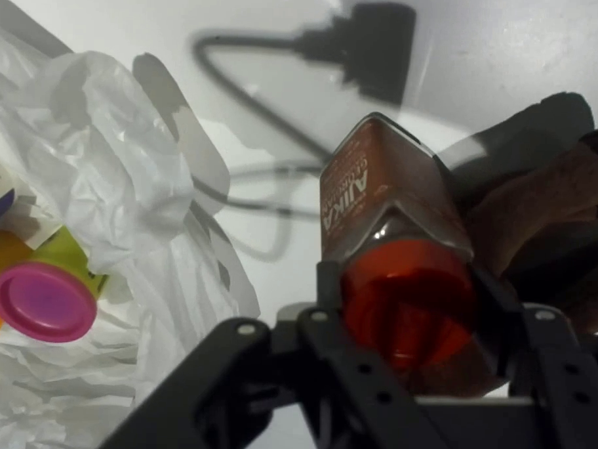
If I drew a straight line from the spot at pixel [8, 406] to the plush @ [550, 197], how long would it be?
Straight line: 32.7 centimetres.
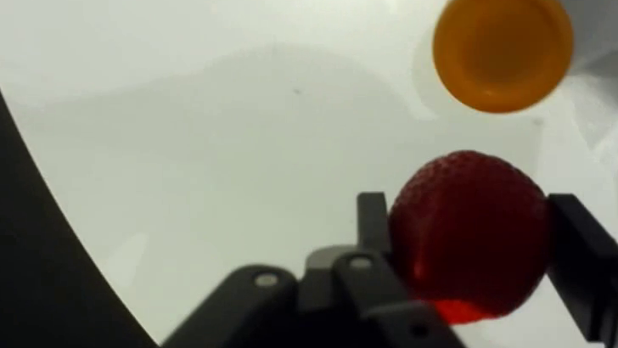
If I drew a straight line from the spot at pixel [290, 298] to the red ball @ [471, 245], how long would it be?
Straight line: 4.6 centimetres.
